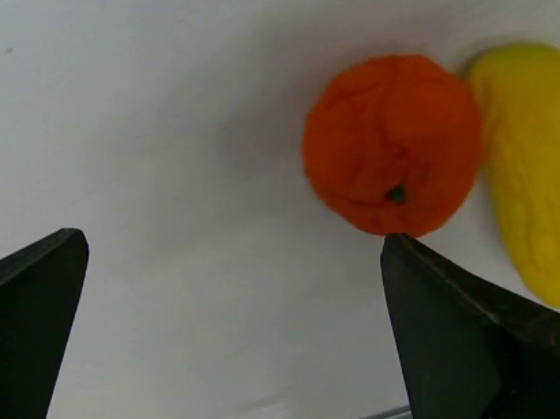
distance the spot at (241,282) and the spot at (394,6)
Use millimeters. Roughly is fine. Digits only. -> 157
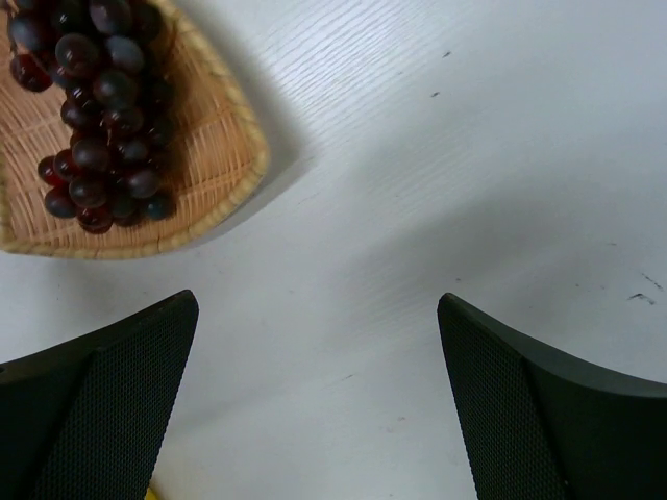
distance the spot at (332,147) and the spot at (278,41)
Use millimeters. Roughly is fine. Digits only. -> 72
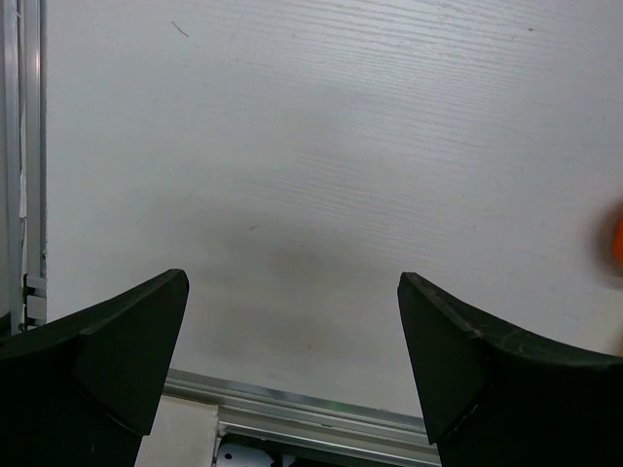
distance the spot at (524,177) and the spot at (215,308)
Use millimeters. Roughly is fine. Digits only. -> 241
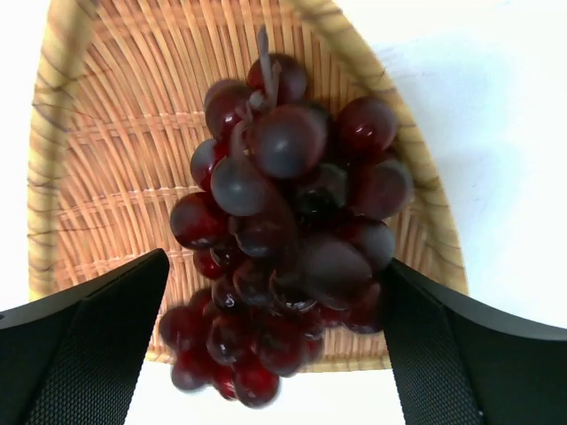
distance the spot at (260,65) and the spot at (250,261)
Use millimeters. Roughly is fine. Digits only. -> 65
